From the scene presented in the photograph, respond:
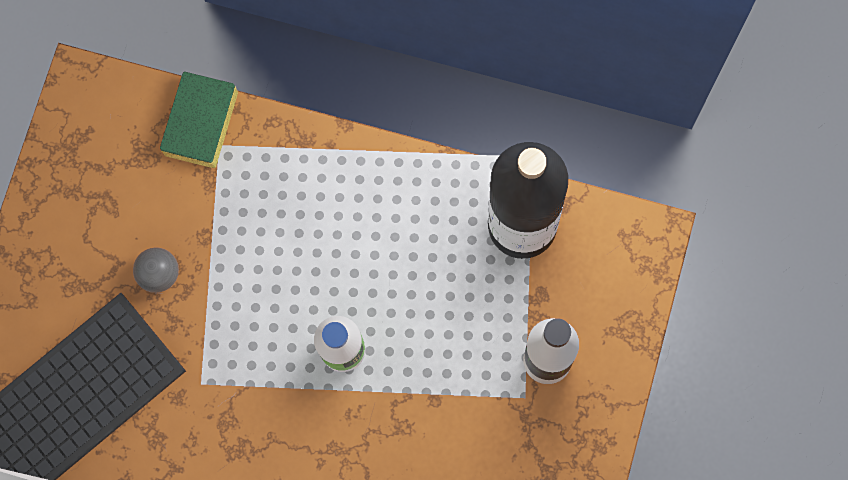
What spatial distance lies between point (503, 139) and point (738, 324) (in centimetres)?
50.6

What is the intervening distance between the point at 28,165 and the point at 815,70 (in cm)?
138.5

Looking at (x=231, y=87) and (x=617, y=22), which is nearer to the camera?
(x=231, y=87)

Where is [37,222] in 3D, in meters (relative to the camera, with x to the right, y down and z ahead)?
(-0.495, -0.022, 2.021)

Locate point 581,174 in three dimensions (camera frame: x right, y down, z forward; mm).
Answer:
(269, -112, 2697)

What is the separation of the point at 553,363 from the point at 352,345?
9.57 inches

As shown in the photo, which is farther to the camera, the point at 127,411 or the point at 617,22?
the point at 617,22

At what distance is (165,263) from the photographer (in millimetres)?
1953

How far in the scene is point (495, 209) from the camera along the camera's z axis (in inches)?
71.69

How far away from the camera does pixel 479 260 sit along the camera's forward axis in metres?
1.994

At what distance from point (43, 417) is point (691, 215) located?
2.786 ft

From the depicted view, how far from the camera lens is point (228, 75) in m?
2.751

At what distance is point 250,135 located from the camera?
2.038 meters

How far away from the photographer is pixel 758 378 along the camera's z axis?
8.581ft

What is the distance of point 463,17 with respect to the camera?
8.158ft

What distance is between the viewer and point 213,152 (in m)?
2.000

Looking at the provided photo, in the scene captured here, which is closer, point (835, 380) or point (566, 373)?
point (566, 373)

